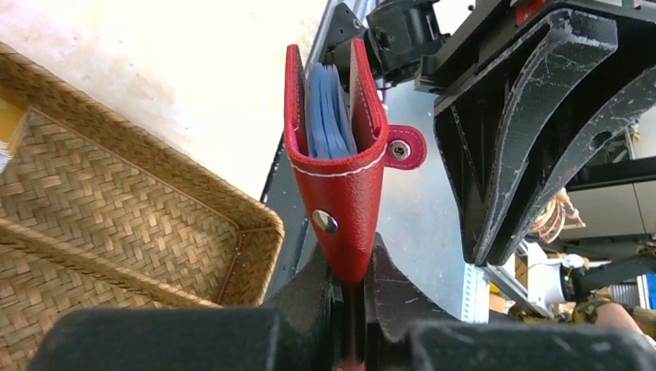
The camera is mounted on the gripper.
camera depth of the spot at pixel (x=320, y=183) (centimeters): 8.4
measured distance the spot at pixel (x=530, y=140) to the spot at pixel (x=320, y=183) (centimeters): 11.1
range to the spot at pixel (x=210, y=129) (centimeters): 37.7
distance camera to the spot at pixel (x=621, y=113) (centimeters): 14.4
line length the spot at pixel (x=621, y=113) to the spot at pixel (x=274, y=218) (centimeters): 25.2
